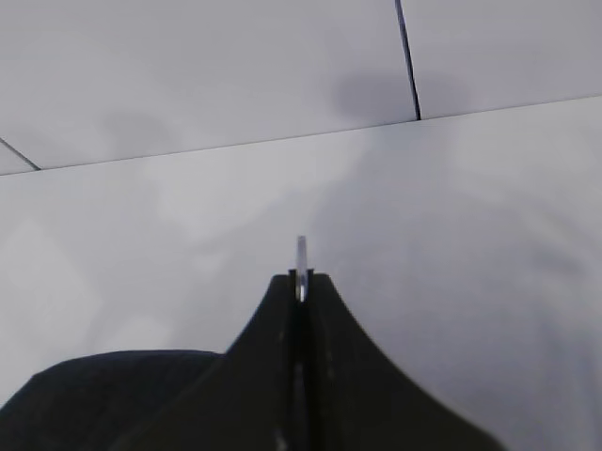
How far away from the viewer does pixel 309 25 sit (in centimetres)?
30.1

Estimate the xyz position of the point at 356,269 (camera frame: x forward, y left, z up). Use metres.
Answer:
(0.315, -0.036, -0.042)

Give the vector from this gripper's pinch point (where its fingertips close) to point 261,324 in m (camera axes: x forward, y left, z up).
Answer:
(-0.031, 0.007, 0.003)

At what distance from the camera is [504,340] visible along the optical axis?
10.26 inches

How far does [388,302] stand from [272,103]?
0.586 ft

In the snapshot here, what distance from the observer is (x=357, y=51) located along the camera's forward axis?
1.029ft

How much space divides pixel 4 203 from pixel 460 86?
18.00 inches

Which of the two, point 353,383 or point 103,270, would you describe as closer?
point 353,383

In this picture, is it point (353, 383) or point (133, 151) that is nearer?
point (353, 383)

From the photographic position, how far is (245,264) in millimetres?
347

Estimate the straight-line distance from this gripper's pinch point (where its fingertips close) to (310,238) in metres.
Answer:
0.219

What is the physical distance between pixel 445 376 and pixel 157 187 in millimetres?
290

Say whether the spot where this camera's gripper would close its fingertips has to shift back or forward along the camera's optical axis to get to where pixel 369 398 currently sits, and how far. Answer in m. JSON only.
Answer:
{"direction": "back", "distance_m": 0.054}

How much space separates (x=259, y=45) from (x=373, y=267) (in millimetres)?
171

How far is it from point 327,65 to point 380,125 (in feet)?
0.242

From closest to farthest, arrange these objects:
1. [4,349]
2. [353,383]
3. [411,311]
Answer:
1. [353,383]
2. [411,311]
3. [4,349]

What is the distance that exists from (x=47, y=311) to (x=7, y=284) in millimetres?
65

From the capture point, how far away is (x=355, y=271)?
0.315 meters

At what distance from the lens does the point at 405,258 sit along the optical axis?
12.09 inches

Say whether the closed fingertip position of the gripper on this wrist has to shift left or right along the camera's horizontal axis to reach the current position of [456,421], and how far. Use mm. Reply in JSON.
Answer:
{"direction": "right", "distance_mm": 21}

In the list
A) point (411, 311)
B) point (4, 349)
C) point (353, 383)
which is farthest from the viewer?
point (4, 349)

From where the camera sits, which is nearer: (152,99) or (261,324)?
(261,324)

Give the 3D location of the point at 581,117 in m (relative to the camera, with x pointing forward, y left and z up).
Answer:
(0.317, -0.190, 0.062)

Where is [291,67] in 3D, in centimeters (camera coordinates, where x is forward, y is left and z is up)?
(33.3, 0.9, 10.2)

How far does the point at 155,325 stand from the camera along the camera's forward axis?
0.344 metres

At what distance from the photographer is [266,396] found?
0.068m

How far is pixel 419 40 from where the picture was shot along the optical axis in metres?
0.301
